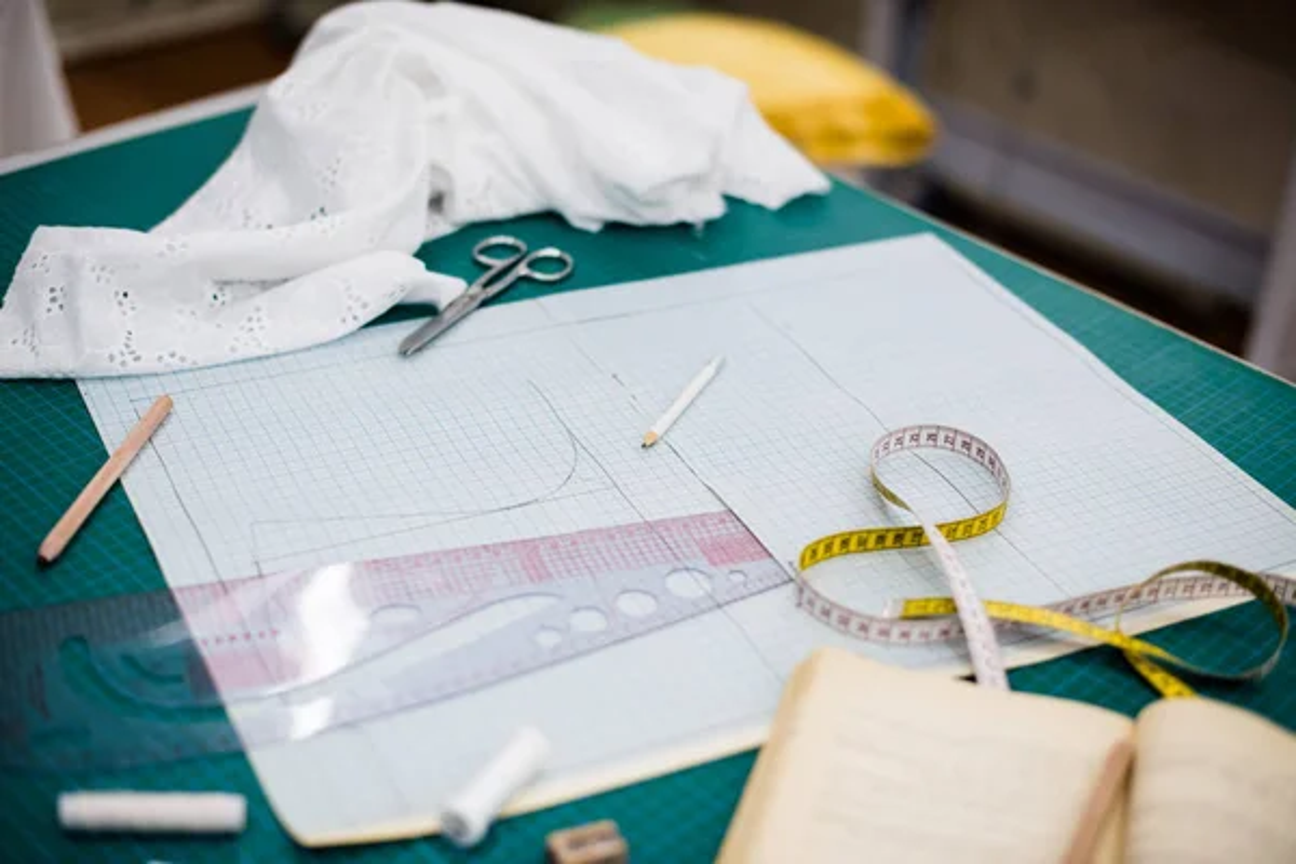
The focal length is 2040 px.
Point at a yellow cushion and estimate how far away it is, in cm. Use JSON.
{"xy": [800, 87], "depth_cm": 195.3}
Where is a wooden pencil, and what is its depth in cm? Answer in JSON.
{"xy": [102, 482], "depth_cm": 114.1}
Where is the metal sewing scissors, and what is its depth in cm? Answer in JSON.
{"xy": [491, 284], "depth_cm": 136.5}
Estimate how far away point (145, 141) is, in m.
1.54
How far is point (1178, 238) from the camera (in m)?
2.50
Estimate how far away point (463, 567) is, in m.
1.11
